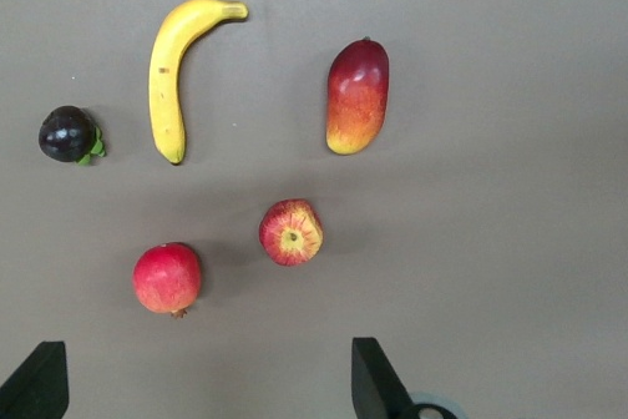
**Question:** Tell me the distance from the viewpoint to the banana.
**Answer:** 50.6 cm

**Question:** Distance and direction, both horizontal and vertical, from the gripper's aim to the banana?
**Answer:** 4.2 cm to the left, then 18.8 cm up

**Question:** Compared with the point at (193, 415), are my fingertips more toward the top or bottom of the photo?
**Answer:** top

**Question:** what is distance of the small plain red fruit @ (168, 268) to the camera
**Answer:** 53.3 cm

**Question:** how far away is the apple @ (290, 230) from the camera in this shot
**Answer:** 51.7 cm

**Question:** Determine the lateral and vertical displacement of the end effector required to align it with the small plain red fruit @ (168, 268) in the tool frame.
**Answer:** 7.2 cm to the left, then 8.2 cm down

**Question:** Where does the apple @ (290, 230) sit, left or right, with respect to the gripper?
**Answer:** right

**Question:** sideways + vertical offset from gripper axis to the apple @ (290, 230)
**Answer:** 6.1 cm to the right, then 3.5 cm down

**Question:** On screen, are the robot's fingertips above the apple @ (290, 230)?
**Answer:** no

